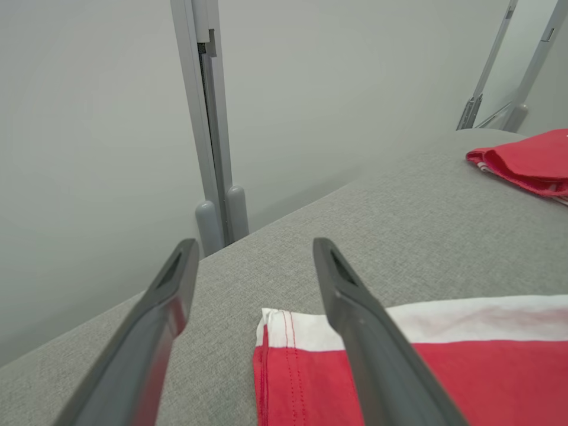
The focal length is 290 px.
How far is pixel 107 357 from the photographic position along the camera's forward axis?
0.058 m

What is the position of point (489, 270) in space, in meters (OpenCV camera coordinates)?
(0.166, 0.046, 0.240)

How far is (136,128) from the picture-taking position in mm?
380

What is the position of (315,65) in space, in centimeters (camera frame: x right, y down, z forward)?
(5.8, -28.0, 56.3)

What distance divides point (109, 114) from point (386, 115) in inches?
25.72

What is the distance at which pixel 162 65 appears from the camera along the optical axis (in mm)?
369

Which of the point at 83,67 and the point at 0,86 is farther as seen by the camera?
the point at 83,67

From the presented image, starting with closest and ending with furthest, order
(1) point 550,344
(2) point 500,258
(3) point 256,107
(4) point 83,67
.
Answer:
(1) point 550,344, (2) point 500,258, (4) point 83,67, (3) point 256,107

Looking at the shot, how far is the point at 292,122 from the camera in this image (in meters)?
0.592

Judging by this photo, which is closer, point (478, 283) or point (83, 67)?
point (478, 283)

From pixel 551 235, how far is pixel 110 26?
19.91 inches

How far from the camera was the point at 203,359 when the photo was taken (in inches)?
6.76

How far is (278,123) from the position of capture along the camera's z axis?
0.567 meters

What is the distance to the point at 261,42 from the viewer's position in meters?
0.465

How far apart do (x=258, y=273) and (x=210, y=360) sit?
3.17 inches

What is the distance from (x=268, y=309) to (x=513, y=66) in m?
1.143

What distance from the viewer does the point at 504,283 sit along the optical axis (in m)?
0.227
